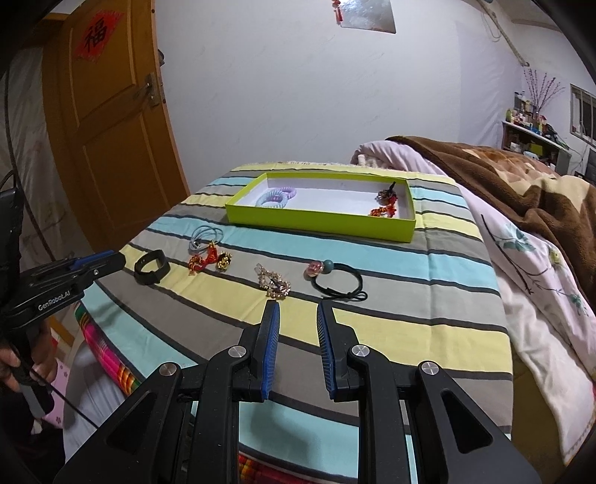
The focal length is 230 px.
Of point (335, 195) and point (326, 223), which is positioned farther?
point (335, 195)

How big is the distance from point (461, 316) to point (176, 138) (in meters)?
1.54

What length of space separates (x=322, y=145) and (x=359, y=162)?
2.217 ft

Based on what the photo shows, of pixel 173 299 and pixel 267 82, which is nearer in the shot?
pixel 173 299

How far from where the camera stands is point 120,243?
1.25m

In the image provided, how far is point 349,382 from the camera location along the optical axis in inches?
2.64

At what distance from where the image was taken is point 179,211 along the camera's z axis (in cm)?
42.1

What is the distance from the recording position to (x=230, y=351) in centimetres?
7.7

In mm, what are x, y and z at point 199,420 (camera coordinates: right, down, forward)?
(-26, 46, 45)

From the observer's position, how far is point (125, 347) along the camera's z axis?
7.01 inches

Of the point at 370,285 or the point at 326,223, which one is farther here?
the point at 326,223

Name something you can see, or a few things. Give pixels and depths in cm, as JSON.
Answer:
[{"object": "beaded clip", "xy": [273, 285], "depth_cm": 24.0}, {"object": "lime-green tray", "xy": [320, 223], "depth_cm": 29.7}]

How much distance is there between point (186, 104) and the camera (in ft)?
3.43

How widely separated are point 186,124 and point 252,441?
1.49 meters

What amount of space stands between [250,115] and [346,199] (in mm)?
1112

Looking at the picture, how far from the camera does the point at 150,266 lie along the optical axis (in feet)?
0.96

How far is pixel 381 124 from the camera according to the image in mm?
1273

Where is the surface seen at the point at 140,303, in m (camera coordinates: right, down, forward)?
(-0.194, 0.067, 0.232)
